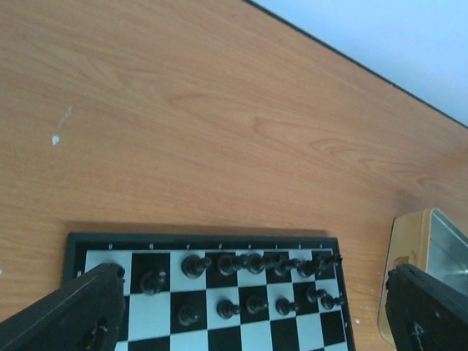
Question: In a straight line, how far is the board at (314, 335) from the fingertips in cm? Round it. Spell it out.
Answer: Twenty-seven centimetres.

Question: In a straight line, how far is the black pawn at (226, 308) from the fingertips in cm? Round it. Spell it out.
Answer: Twenty centimetres.

